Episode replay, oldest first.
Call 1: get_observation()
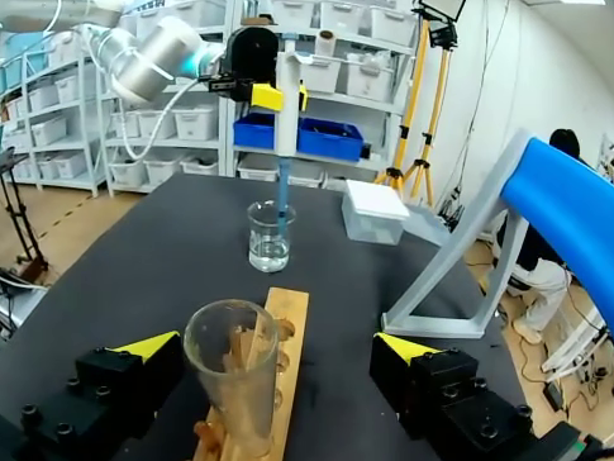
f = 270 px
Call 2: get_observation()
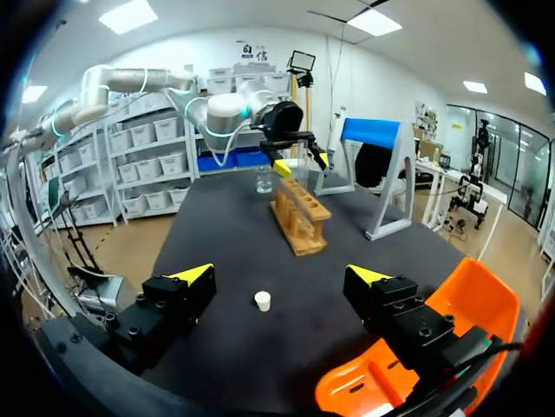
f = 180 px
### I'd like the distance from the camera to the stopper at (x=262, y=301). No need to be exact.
Around 225 mm.

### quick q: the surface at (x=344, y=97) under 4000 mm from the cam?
Yes.

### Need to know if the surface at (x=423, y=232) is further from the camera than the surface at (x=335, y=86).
No.

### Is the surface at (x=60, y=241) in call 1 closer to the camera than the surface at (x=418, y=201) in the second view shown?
Yes.

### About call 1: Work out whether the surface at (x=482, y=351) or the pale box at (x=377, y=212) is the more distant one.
The pale box at (x=377, y=212).

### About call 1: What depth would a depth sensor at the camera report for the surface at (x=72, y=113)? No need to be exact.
Around 1933 mm.

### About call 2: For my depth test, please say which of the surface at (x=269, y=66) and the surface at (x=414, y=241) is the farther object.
The surface at (x=269, y=66).

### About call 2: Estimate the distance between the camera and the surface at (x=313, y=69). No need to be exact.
Around 2212 mm.

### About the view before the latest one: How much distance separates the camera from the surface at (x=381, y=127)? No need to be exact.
Around 2091 mm.

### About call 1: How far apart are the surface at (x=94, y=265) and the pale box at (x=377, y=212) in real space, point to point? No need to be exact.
Around 474 mm.

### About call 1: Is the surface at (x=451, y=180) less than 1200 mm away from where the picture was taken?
No.

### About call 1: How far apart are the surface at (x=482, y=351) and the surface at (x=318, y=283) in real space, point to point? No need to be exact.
Around 266 mm.

